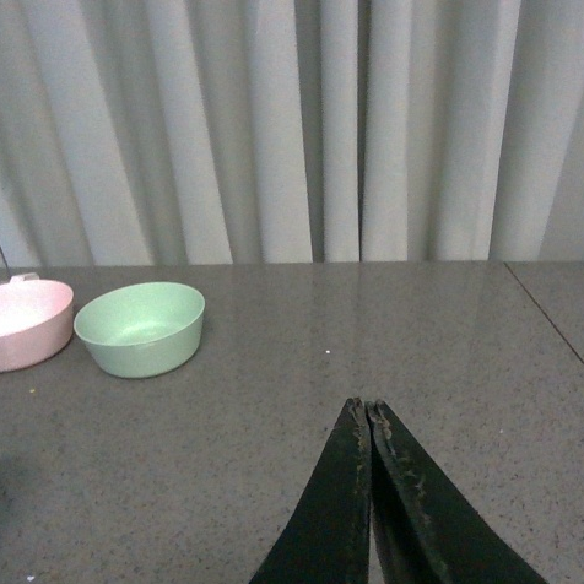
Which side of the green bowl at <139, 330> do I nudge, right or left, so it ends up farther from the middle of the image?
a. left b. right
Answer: b
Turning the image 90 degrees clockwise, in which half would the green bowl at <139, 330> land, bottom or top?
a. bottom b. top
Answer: b
